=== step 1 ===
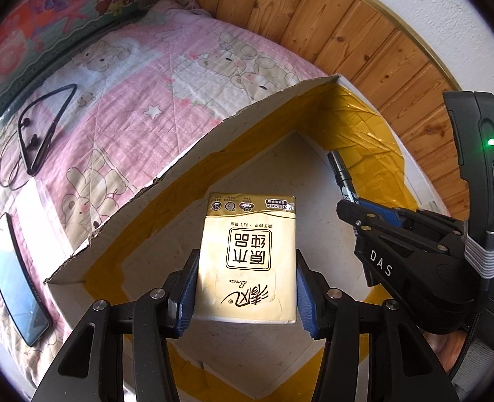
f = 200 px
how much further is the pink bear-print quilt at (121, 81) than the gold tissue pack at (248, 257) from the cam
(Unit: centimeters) 13.8cm
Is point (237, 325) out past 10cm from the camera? yes
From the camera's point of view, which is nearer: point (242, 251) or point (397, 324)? point (397, 324)
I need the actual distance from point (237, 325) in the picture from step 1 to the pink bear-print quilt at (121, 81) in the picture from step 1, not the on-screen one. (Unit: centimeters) 37.4cm
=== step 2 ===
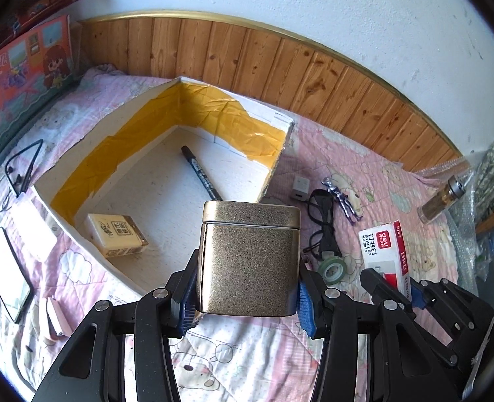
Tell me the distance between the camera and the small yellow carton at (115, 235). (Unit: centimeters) 19.5cm
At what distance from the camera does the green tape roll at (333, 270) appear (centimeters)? 28.0cm
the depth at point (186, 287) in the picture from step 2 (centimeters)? 8.1cm
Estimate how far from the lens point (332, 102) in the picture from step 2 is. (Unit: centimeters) 50.3cm
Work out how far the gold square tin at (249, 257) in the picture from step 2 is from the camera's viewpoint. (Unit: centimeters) 9.0cm
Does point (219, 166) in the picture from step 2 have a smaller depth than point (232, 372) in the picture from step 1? no
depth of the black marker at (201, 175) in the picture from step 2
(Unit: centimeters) 32.4cm
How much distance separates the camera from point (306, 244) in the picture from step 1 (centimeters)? 23.5cm
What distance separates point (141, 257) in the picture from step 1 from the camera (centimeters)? 17.9cm
